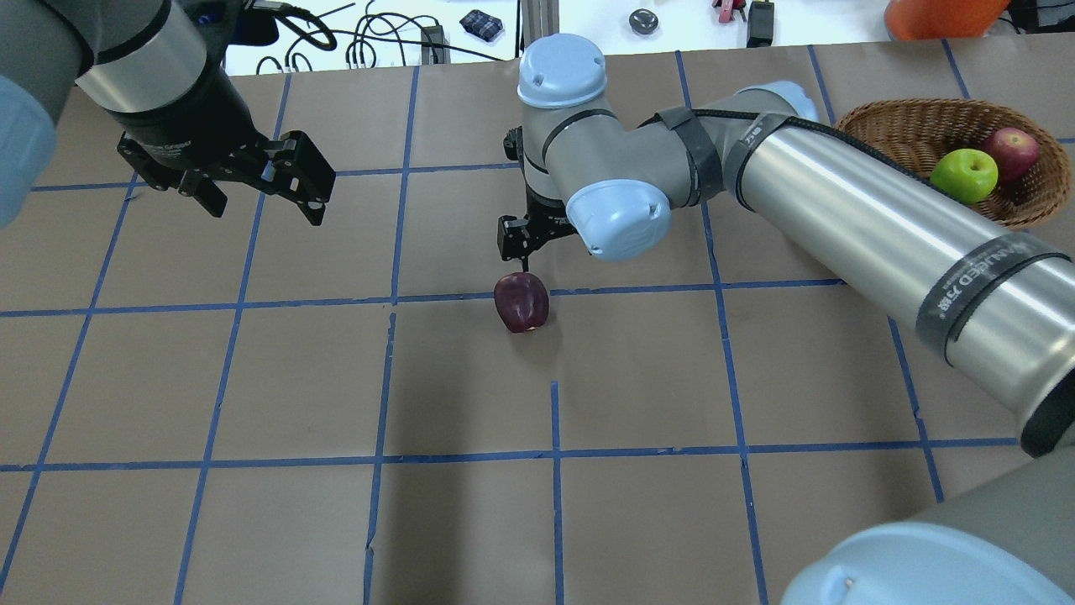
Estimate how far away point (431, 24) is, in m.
1.220
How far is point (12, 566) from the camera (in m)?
0.767
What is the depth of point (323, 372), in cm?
85.4
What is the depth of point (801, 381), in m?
0.808
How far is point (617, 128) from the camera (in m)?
0.491
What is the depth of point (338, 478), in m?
0.789
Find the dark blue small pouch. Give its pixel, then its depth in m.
(482, 25), 1.209 m
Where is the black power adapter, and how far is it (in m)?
(759, 29), 1.154 m
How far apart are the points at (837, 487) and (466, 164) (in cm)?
73.0
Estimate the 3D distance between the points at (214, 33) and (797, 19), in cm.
116.9
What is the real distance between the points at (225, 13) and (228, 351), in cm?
59.6
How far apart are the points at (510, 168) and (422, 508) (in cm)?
54.8
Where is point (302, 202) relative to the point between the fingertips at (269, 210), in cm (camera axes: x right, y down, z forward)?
4.8, 0.1, -4.5
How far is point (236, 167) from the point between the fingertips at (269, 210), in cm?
9.2
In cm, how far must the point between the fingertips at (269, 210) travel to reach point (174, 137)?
15.1
